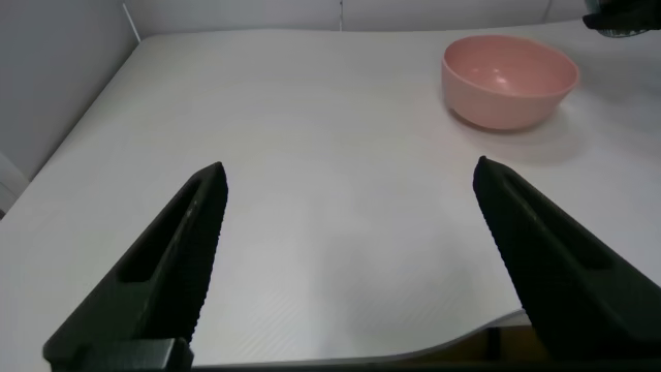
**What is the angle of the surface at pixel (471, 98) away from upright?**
21°

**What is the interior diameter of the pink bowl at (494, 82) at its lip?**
134 millimetres

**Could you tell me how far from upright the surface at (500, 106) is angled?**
19°

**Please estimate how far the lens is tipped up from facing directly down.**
43°

